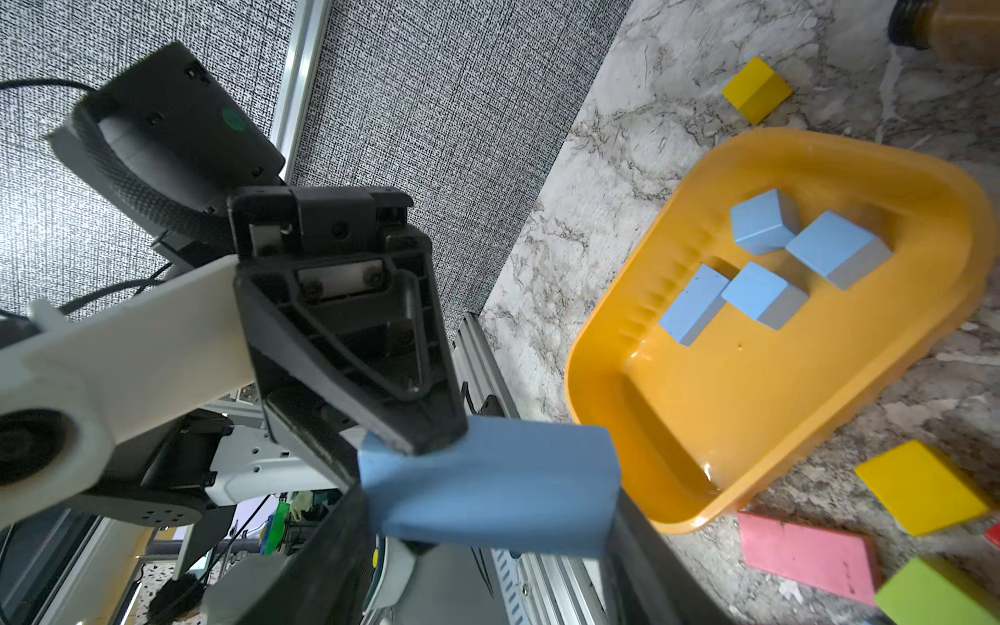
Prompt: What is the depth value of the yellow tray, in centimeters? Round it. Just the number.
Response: 27

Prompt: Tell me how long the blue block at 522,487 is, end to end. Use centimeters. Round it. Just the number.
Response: 6

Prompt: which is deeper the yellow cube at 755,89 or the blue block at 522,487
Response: yellow cube

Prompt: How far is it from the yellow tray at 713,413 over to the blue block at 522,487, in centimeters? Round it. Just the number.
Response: 25

